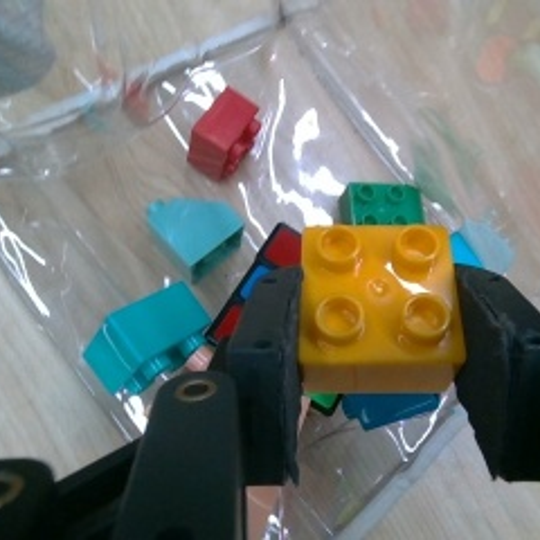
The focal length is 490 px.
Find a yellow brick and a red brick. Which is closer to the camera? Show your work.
Yellow brick: at (376, 307), depth ≈ 8.5 cm
Red brick: at (223, 133), depth ≈ 22.5 cm
Depths: 8.5 < 22.5
Closer to the camera: yellow brick
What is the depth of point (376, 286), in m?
0.09
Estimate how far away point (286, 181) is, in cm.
26.3
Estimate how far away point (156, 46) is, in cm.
26.4
